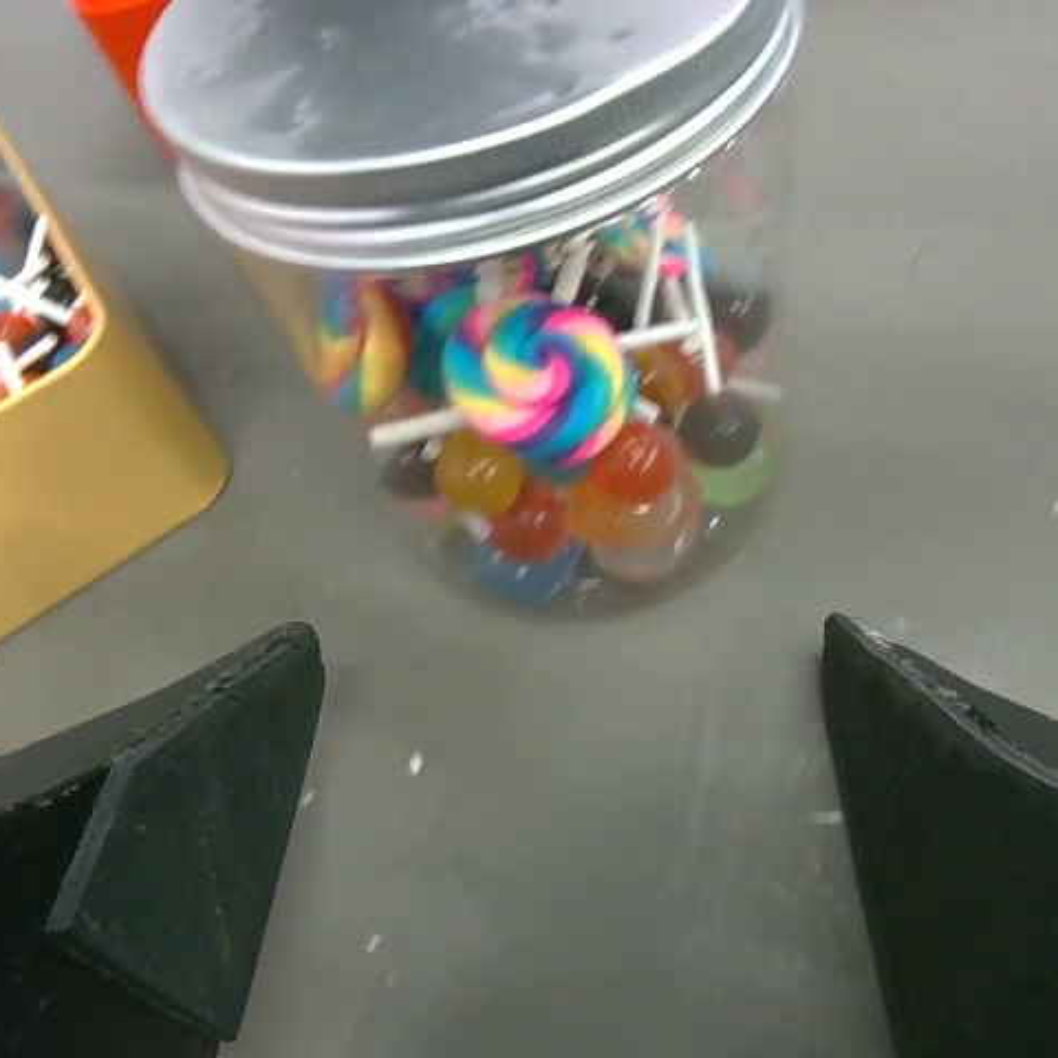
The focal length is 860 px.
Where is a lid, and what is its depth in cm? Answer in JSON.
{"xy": [347, 133], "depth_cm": 9.2}
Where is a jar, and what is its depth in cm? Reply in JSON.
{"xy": [494, 208], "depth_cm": 9.2}
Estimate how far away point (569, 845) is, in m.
0.144
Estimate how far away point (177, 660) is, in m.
0.180
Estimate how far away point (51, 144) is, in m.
0.321
